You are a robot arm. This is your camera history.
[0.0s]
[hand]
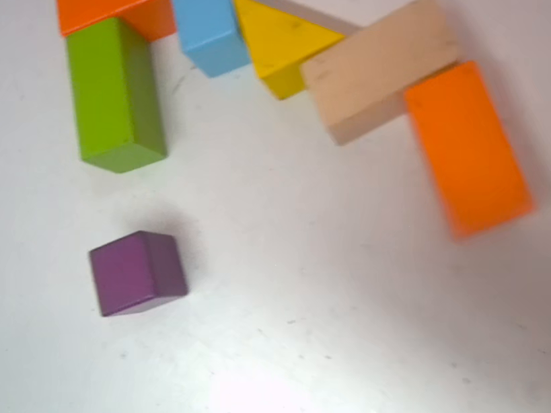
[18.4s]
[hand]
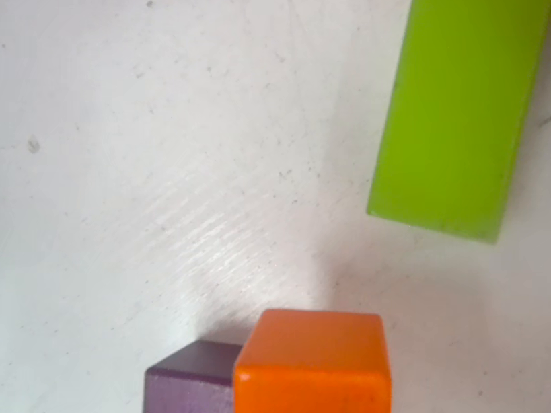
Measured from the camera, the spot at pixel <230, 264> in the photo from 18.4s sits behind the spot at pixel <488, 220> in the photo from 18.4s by 0.051 m.
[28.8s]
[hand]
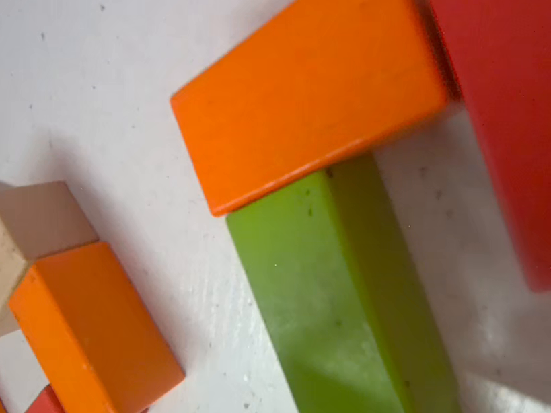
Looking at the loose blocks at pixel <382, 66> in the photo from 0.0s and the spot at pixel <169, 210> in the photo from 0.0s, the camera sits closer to the loose blocks at pixel <382, 66> in the photo from 0.0s.
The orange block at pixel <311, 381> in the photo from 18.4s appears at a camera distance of 0.074 m.
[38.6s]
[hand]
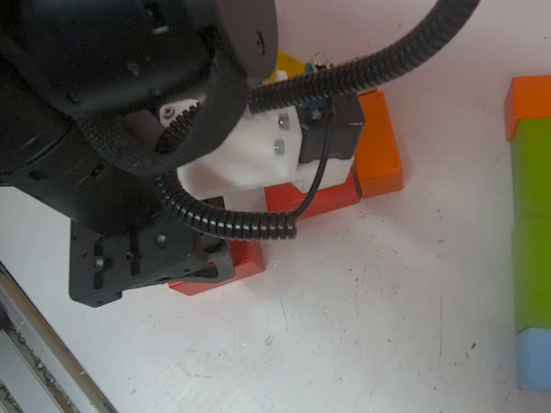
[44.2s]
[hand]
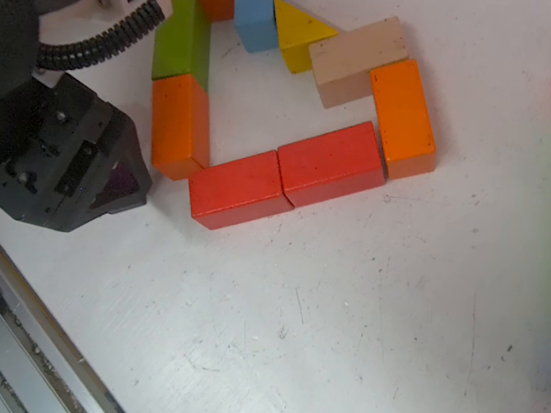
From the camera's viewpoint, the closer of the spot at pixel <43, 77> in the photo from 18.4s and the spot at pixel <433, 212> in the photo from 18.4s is the spot at pixel <433, 212> in the photo from 18.4s.
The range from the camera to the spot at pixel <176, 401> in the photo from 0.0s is 0.225 m.
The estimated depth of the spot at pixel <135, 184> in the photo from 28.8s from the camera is 0.174 m.
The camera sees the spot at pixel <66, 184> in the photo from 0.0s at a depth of 0.263 m.
